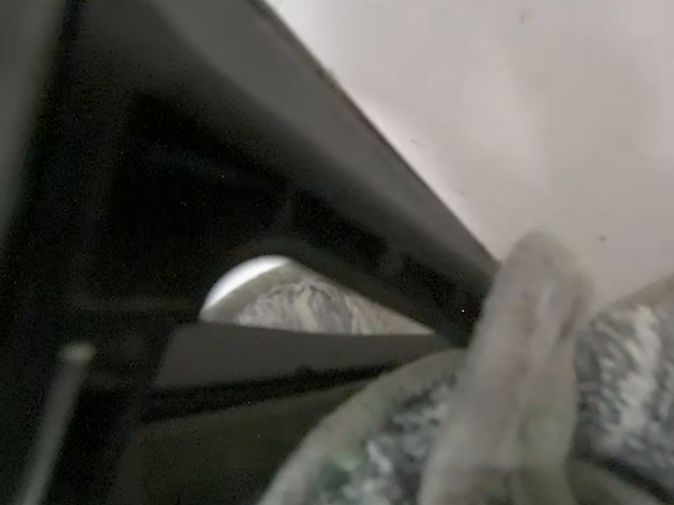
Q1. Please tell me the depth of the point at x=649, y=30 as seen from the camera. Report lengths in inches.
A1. Looks like 4.2 inches.

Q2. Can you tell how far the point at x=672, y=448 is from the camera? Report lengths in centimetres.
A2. Somewhere near 8.1 centimetres.

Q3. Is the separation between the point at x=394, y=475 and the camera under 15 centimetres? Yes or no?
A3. yes

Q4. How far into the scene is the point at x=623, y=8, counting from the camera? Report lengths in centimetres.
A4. 11.0 centimetres from the camera.

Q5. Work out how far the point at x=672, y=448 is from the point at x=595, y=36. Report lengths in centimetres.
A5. About 7.3 centimetres.

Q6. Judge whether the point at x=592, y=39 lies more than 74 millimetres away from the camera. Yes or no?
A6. yes

